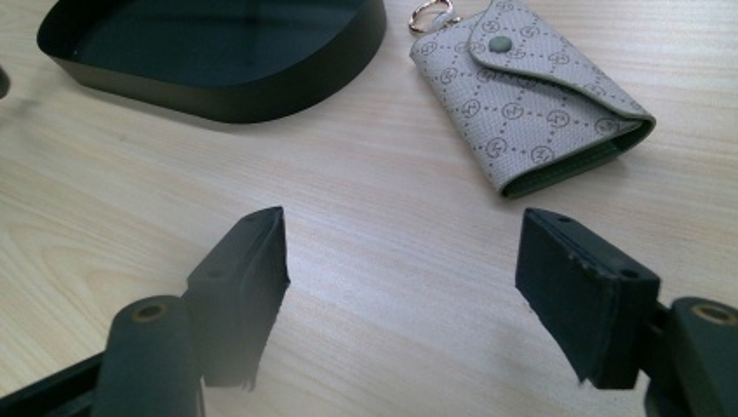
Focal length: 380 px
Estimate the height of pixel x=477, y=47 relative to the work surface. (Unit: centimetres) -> 3
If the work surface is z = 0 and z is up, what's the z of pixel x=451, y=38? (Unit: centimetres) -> 2
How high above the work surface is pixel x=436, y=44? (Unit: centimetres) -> 2
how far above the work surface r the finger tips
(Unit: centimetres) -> 4
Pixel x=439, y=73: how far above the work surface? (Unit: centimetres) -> 2
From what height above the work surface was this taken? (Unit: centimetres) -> 14
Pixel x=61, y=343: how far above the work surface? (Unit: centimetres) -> 0
